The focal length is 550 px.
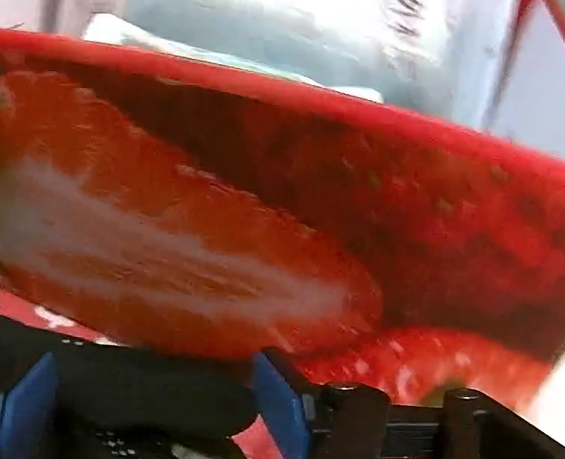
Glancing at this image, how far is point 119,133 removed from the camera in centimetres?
15.2

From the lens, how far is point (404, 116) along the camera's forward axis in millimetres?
125

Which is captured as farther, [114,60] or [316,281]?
[316,281]

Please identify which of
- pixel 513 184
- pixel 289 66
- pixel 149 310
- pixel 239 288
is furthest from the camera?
pixel 289 66

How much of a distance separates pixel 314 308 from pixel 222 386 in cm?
4.7

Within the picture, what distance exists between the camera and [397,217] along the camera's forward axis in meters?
0.139

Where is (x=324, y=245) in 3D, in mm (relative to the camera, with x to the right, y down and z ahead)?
(11, 4, 153)

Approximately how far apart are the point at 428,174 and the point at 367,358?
7.0 centimetres

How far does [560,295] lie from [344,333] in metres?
0.068

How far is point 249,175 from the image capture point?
0.480 feet

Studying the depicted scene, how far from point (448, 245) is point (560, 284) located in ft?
0.109

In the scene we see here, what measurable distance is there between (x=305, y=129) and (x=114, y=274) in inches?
3.83

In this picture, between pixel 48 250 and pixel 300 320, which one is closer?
pixel 300 320

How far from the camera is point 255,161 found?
0.469ft

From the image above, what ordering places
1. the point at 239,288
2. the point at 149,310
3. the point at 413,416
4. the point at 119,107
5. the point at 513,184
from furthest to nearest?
the point at 149,310, the point at 239,288, the point at 119,107, the point at 513,184, the point at 413,416

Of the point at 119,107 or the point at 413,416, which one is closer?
the point at 413,416

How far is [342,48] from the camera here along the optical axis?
280mm

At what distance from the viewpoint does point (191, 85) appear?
0.443 feet

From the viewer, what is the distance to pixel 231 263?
16.9cm

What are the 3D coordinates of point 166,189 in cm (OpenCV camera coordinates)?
(-3.4, -1.2, 15.9)

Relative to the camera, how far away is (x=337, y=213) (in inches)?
5.69

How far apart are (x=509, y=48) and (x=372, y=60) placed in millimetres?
83

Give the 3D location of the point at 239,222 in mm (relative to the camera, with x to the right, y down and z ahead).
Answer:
(-12, -2, 158)
